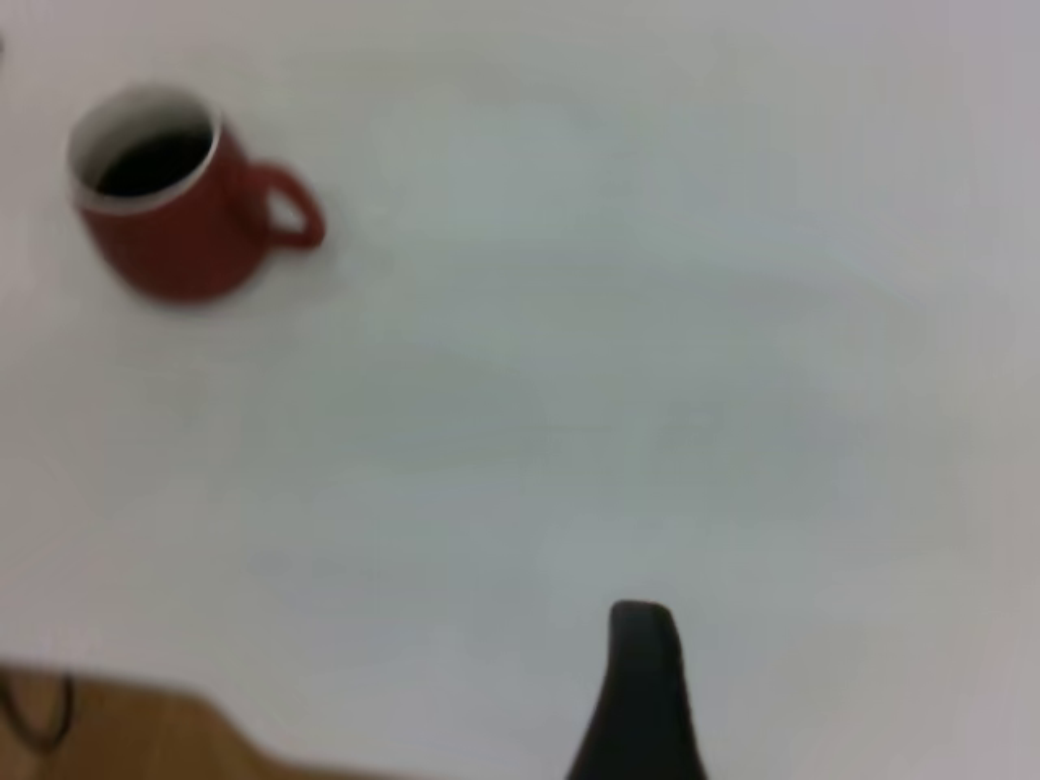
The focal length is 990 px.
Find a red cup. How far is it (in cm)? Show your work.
Pixel: (186, 242)
Endpoints: (93, 235), (244, 156)
Apparent size = sqrt((244 - 93)^2 + (235 - 156)^2) = 170 px
Physical size: about 8.9 cm
Depth = focal length * physical size / apparent size = 990 * 8.9 / 170 = 51.8 cm
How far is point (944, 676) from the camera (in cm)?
47.9
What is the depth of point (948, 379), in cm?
55.3
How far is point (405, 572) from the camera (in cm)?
50.4
